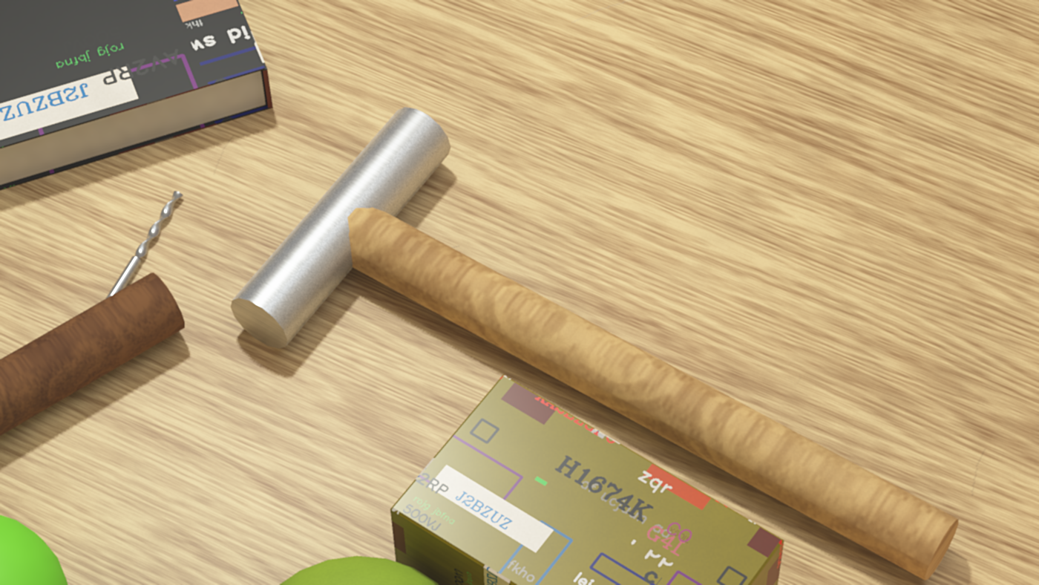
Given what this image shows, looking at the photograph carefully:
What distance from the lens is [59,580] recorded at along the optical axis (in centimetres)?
89.8

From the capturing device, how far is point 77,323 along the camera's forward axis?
979 millimetres

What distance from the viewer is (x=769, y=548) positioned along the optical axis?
2.835ft

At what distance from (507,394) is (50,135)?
247mm

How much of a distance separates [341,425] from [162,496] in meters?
0.072

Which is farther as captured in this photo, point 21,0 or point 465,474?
point 21,0

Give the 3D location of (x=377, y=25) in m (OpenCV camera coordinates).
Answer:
(-0.060, -0.112, 1.094)

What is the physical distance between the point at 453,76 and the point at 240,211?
10.9cm

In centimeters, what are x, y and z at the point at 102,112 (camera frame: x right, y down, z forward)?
(-16.6, -7.2, 103.5)

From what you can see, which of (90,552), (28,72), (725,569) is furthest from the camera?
(28,72)

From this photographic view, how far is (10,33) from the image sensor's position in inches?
41.70

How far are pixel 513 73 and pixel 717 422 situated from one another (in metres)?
0.202

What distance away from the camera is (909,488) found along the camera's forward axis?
96.3 cm

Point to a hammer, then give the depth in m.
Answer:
(565,347), 0.972 m

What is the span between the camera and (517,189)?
1.044 metres

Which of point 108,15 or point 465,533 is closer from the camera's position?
point 465,533

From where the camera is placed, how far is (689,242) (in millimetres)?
1028

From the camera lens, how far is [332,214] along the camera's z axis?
1.005 meters
